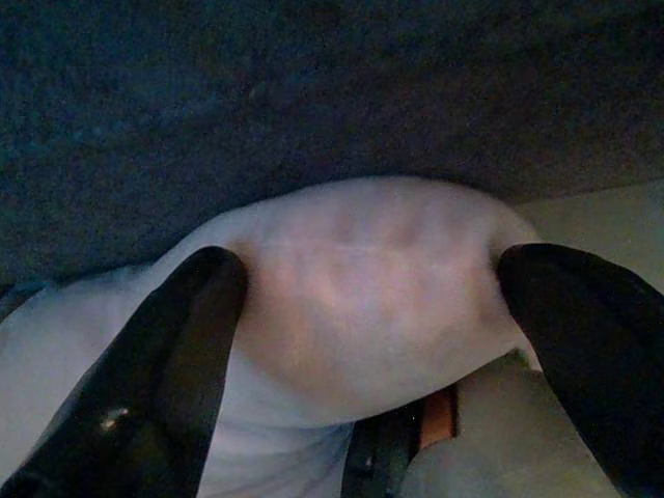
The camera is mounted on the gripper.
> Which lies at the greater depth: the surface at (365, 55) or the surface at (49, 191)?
surface at (49, 191)
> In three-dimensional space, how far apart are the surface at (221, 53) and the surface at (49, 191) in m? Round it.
0.06
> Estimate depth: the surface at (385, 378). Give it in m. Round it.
0.10
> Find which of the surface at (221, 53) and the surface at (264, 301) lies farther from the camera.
surface at (264, 301)
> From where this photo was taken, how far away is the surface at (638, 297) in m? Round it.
0.07
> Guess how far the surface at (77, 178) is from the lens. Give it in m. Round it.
0.10
